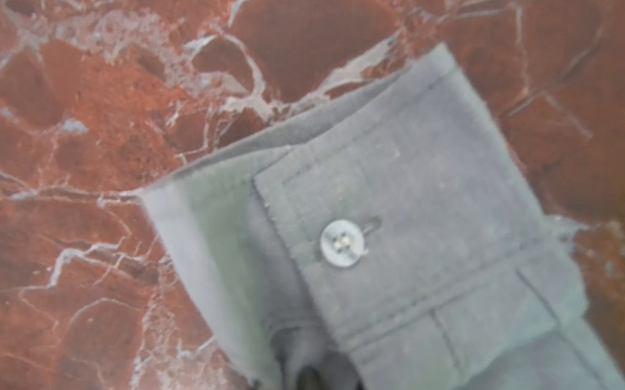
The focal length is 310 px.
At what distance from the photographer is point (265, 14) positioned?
99mm

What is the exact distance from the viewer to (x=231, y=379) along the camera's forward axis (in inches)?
3.76

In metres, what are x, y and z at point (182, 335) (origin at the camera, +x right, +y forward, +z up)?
(-0.043, 0.096, -0.043)

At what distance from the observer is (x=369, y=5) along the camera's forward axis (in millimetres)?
98

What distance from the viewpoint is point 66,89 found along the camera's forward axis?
0.329 ft

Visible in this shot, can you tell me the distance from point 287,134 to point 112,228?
6.6 cm

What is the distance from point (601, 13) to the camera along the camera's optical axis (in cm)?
9.5

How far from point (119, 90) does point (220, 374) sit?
0.094 m

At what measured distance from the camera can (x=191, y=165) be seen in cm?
9.8

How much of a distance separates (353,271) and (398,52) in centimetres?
6.2

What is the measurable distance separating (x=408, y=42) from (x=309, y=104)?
1.33 inches

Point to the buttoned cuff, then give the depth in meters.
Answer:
(403, 239), 0.091 meters

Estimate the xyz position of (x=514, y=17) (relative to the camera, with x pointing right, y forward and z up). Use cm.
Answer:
(5.7, 9.6, 4.7)

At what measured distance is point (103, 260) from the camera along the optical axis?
0.098 meters

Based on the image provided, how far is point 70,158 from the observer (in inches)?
3.92
